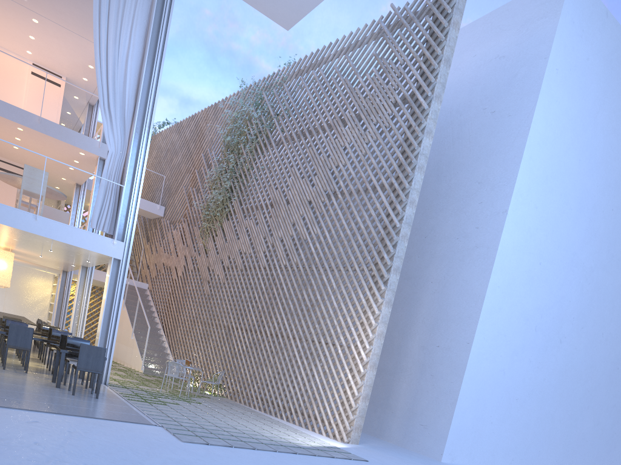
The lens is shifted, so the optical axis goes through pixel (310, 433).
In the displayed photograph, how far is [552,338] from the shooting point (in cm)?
557

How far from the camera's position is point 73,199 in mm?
7693

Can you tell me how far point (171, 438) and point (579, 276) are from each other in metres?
4.89

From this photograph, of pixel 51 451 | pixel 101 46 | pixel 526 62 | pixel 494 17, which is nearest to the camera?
pixel 51 451

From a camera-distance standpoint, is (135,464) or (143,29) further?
(143,29)

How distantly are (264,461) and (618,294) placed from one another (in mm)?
5343

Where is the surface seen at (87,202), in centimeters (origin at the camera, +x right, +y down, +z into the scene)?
(-395, -408, 882)

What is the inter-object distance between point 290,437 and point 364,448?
2.64ft

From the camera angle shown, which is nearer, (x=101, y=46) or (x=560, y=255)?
(x=101, y=46)

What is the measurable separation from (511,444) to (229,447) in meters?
3.62

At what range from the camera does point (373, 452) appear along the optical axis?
4.62m

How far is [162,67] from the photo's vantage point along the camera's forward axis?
4.64m

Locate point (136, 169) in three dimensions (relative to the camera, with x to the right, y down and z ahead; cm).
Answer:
(-166, -251, 474)

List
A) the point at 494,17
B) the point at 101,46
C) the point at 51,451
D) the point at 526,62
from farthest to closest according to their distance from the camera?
the point at 494,17, the point at 526,62, the point at 101,46, the point at 51,451

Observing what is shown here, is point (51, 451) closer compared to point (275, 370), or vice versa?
point (51, 451)

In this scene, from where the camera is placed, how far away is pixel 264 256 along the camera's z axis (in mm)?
6068

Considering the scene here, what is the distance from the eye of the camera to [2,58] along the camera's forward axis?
21.2ft

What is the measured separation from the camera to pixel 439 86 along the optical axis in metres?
4.42

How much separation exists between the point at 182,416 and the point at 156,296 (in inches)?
199

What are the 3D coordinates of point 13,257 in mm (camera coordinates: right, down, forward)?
(-3605, -2127, 6048)

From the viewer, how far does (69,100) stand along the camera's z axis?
24.8ft

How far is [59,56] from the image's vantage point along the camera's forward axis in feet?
20.8

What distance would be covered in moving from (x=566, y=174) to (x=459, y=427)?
2779mm
